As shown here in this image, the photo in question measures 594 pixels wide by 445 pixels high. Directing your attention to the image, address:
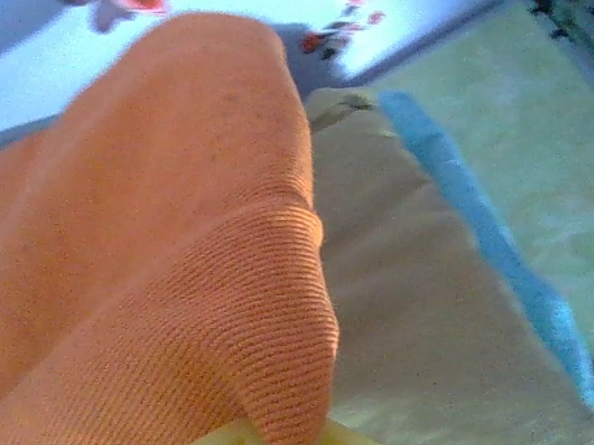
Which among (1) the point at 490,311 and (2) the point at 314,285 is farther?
(1) the point at 490,311

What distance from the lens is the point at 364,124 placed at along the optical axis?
296mm

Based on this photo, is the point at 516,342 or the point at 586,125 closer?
the point at 516,342

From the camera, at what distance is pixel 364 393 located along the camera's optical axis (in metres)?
0.23

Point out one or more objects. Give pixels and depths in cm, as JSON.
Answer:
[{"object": "trousers", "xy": [245, 310], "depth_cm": 8.4}, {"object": "tan garment", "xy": [440, 323], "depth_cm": 23.7}]

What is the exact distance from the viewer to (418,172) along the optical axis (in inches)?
11.09

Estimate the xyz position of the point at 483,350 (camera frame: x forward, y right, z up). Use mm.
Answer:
(222, 81, -56)

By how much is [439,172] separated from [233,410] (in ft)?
0.84

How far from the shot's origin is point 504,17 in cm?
43.1

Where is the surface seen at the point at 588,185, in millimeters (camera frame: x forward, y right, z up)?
(361, 202, 25)

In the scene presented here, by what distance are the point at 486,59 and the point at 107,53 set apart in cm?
29.3

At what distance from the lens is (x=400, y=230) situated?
0.832 feet

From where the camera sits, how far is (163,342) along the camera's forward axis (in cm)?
9.2

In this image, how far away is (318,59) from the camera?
42.7 cm

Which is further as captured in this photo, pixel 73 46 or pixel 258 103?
pixel 73 46

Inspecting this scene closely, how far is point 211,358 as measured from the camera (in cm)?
8.5

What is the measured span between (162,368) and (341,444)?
1.41 inches

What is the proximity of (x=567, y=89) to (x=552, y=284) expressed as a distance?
15.3 cm
